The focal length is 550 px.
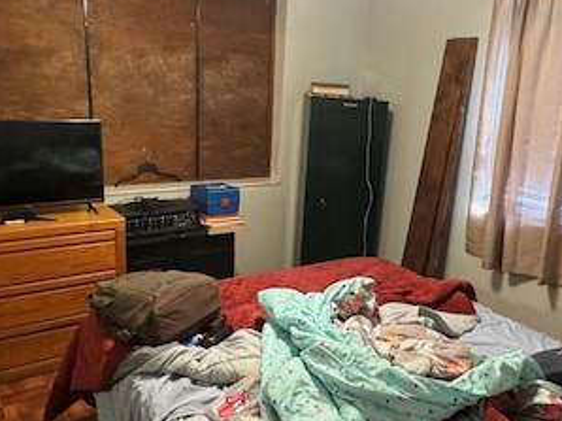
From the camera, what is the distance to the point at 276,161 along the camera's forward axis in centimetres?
384

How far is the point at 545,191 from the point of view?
278 cm

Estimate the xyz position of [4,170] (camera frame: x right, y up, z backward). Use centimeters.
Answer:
(-128, 18, -272)

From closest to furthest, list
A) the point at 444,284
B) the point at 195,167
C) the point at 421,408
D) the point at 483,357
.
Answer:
the point at 421,408
the point at 483,357
the point at 444,284
the point at 195,167

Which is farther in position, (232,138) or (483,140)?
(232,138)

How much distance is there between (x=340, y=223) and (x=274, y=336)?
2081mm

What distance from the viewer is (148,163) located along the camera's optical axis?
3.41 m

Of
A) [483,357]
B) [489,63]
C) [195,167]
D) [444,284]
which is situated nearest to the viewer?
[483,357]

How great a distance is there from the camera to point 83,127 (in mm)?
2877

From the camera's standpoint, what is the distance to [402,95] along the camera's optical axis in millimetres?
3651

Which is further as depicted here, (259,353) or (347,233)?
(347,233)

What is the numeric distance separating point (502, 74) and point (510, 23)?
26cm

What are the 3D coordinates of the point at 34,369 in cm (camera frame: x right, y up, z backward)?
(-117, -76, -274)

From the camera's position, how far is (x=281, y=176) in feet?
12.7

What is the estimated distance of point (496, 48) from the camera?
9.73ft

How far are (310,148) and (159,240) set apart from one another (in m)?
1.17

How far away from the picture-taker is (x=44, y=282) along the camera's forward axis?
2662 millimetres

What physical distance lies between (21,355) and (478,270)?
8.14 ft

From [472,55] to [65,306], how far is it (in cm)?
258

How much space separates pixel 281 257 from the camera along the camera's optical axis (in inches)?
158

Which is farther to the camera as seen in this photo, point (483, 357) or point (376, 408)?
point (483, 357)

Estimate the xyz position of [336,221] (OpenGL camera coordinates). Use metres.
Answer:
(0.39, -0.08, -3.75)

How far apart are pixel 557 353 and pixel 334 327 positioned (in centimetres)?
72
